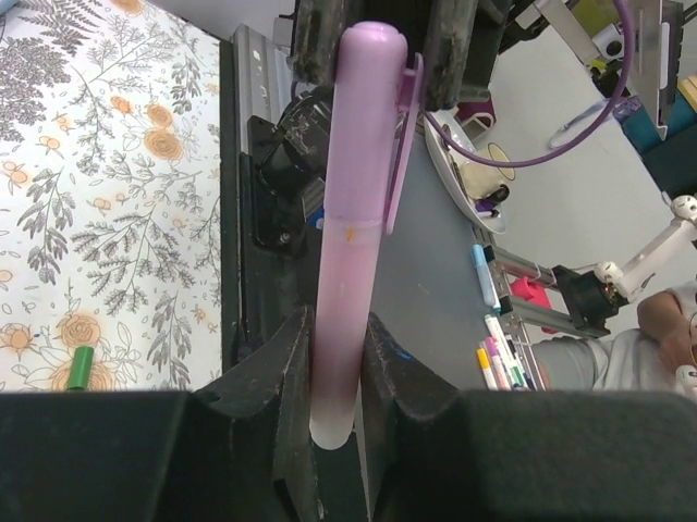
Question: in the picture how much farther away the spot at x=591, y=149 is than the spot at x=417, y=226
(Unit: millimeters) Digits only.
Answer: 1424

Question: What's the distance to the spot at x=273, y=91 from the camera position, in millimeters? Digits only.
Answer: 619

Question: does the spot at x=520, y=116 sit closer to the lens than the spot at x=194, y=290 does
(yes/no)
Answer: No.

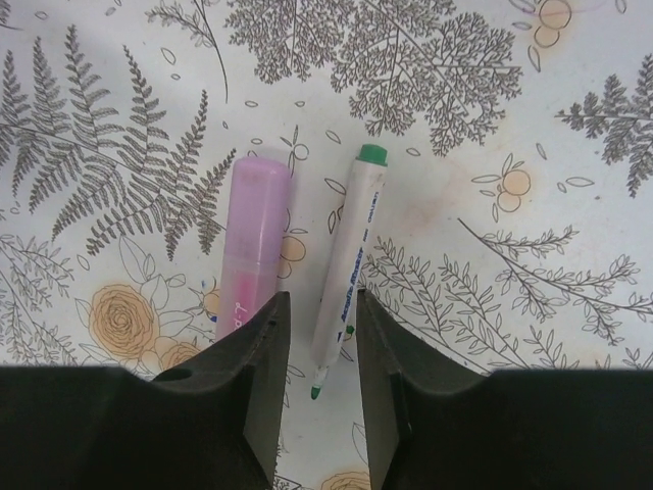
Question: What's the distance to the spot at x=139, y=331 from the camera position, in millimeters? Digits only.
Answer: 200

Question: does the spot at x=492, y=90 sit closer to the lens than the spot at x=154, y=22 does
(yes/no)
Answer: Yes.

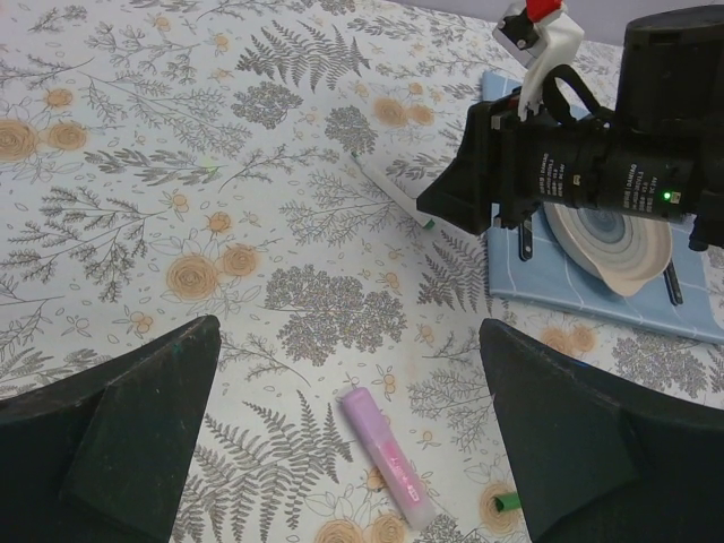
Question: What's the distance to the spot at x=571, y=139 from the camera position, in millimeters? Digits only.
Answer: 301

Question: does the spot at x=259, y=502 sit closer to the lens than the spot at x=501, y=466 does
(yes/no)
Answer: Yes.

